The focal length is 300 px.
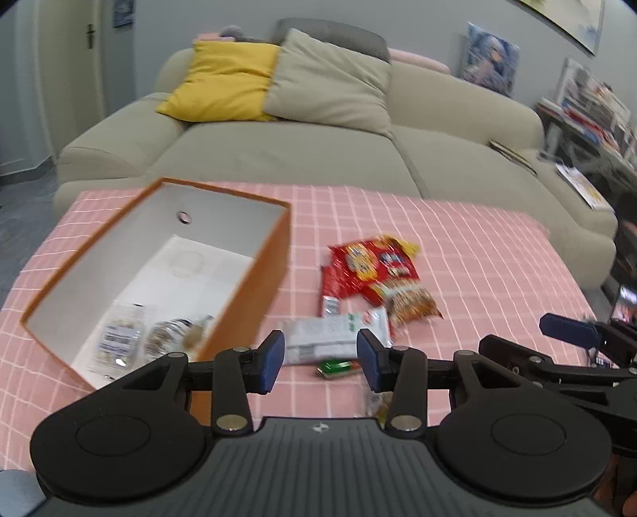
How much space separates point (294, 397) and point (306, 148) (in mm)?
654

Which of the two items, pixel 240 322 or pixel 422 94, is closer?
pixel 240 322

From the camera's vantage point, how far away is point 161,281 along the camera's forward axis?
1.289 feet

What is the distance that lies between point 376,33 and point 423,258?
1215 millimetres

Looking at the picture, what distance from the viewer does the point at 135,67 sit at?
1.06m

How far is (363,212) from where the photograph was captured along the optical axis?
581mm

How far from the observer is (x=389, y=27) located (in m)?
1.03

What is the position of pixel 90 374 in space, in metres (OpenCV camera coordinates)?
(-0.279, 0.133, 0.265)

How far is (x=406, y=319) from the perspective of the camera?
14.67 inches

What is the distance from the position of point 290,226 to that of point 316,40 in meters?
0.96

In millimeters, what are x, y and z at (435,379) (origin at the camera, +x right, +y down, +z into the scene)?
(39, 39, 90)

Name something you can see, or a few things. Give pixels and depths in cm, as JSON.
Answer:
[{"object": "pink checked tablecloth", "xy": [458, 246], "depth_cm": 54.3}, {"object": "sofa", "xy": [318, 151], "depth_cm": 76.1}, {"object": "red snack bag", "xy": [370, 266], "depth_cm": 43.3}, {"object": "orange box", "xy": [254, 278], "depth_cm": 29.6}, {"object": "white packet", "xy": [330, 338], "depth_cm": 33.3}, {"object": "green packet", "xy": [336, 366], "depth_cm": 31.8}]

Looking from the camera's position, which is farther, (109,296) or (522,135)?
(522,135)

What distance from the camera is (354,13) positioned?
0.99 m

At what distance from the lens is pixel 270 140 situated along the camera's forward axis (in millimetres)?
777

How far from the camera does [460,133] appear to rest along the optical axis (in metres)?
1.16

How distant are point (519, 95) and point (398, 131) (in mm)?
945

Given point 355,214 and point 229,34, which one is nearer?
point 355,214
